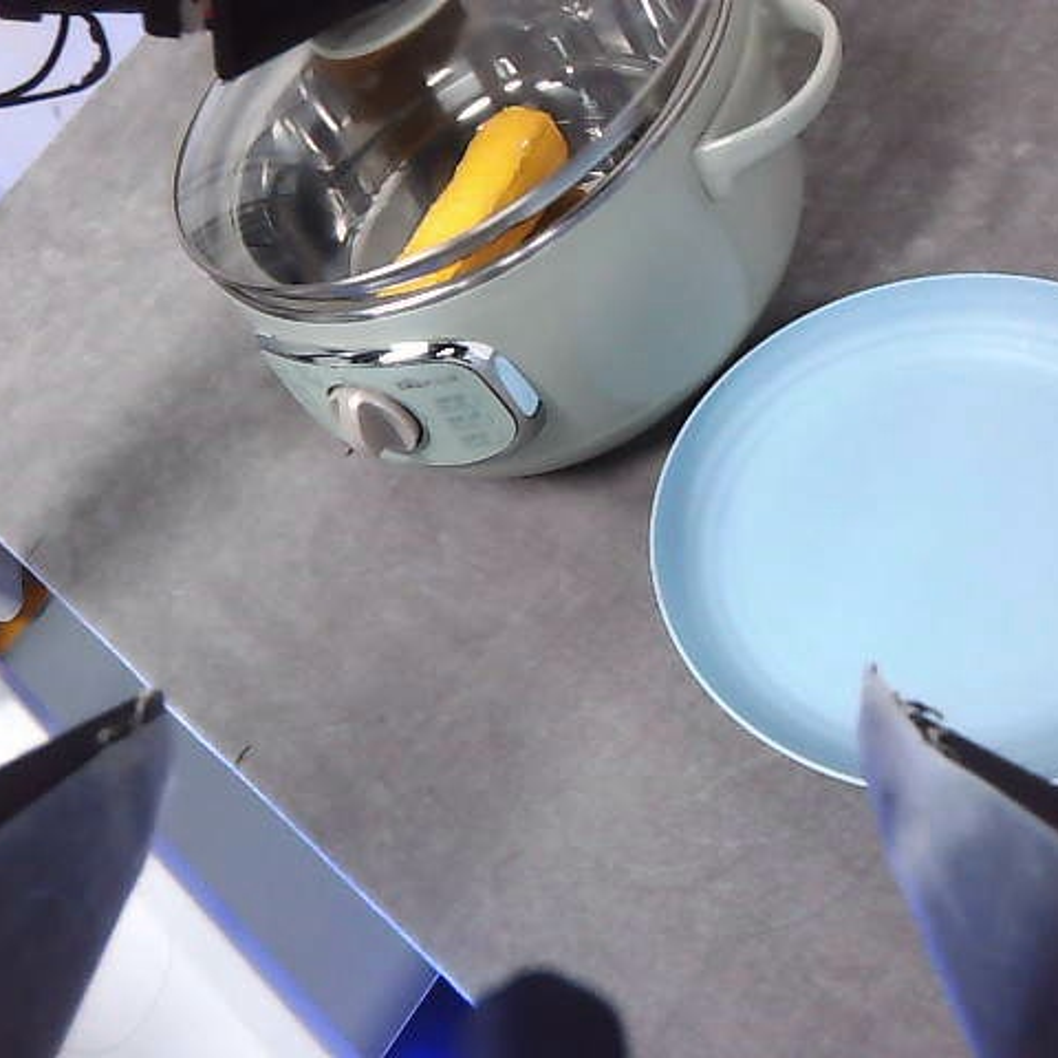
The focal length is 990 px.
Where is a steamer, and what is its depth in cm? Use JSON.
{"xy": [616, 285], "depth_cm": 34.9}
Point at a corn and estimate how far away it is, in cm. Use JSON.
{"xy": [486, 175], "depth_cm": 42.7}
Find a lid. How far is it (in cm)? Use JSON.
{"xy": [307, 175], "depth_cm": 46.8}
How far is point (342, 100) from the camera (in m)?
0.474
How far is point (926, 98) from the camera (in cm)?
45.7
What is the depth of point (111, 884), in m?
0.112
